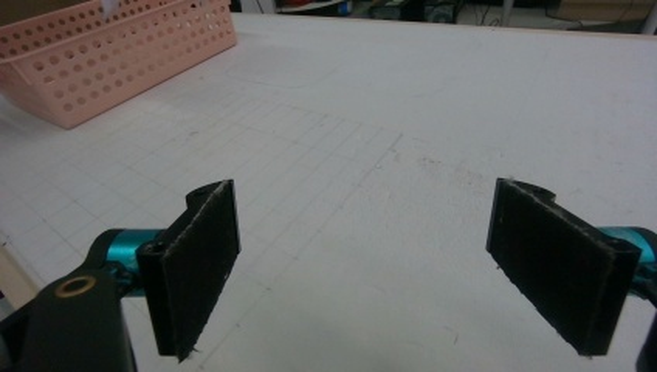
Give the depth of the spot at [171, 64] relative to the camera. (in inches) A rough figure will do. I'd say 17 in.
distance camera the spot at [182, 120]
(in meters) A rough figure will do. Approximately 0.35 m.
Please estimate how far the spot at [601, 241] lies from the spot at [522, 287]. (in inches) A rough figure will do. Close to 1 in.
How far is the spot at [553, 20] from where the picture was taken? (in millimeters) Maybe 2012 mm.
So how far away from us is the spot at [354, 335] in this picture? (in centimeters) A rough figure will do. Roughly 16 cm.
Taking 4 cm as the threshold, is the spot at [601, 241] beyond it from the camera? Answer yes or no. yes
